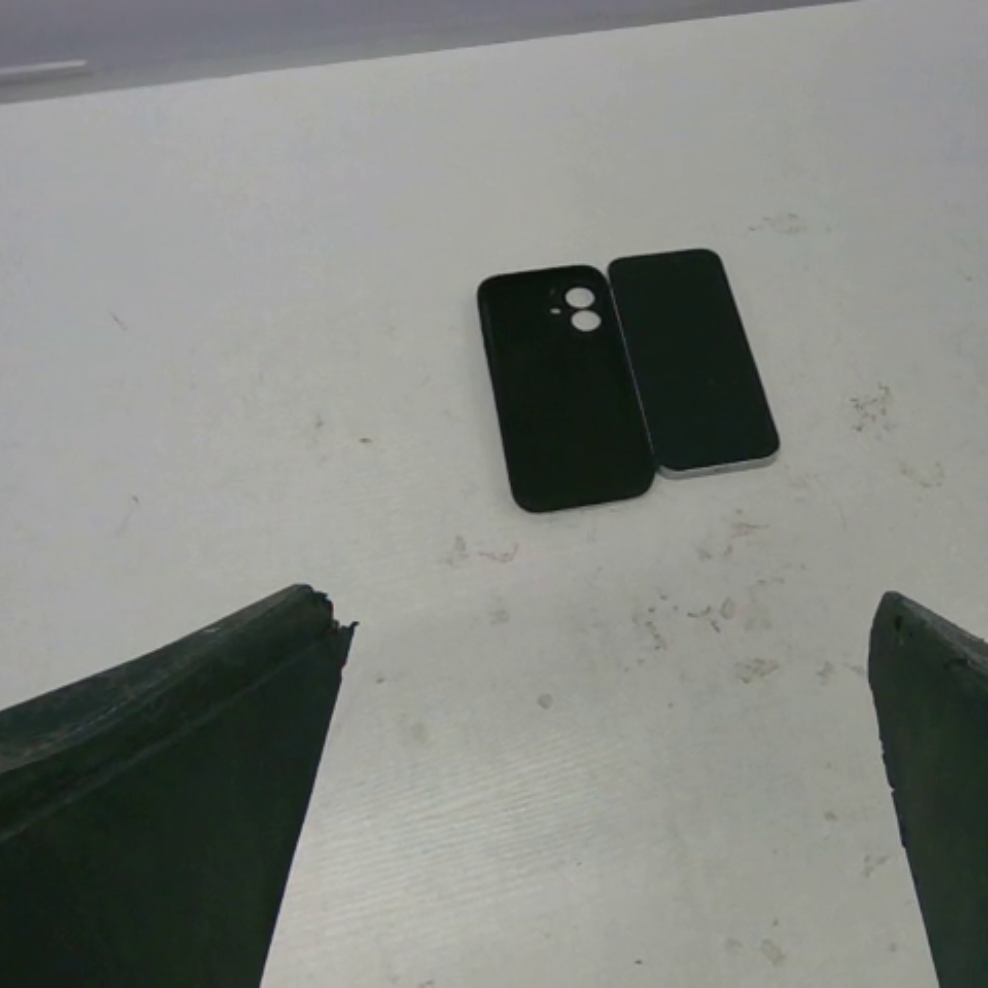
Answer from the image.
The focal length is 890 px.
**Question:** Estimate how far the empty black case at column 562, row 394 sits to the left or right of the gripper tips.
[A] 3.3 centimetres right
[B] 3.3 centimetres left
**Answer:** [B] 3.3 centimetres left

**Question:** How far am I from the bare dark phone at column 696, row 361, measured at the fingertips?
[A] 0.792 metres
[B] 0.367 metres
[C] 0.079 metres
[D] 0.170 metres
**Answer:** [B] 0.367 metres

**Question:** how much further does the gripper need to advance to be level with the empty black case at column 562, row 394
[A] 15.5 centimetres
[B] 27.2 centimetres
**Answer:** [B] 27.2 centimetres

